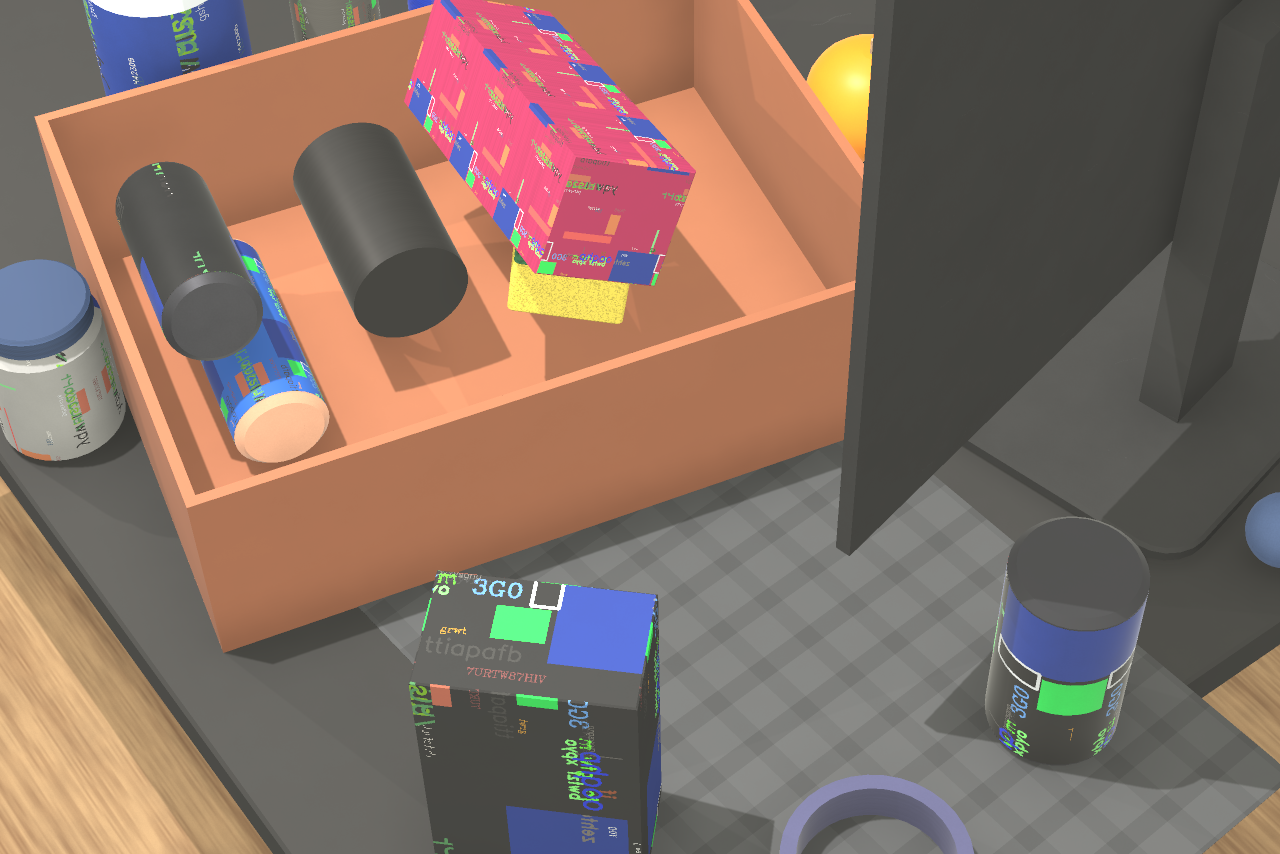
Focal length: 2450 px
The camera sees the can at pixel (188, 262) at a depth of 1.27 m.
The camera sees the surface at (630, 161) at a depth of 1.22 m.
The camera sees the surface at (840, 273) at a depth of 1.39 m.
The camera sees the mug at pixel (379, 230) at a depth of 1.31 m.
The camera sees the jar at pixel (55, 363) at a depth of 1.29 m.
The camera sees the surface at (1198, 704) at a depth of 1.23 m.
